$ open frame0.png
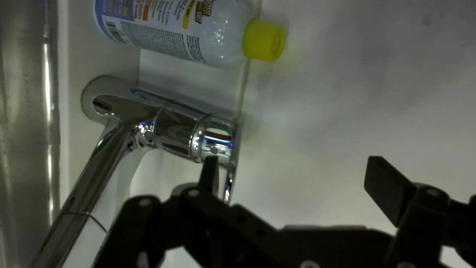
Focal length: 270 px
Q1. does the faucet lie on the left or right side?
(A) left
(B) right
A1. (A) left

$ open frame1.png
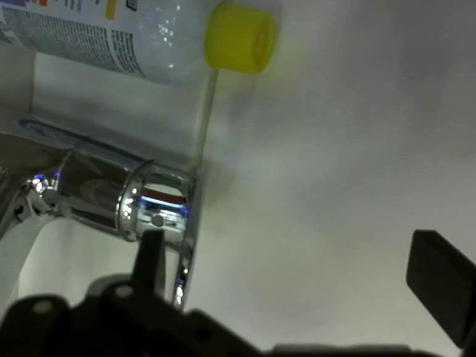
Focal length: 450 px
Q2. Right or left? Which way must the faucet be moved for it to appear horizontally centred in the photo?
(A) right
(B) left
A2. (A) right

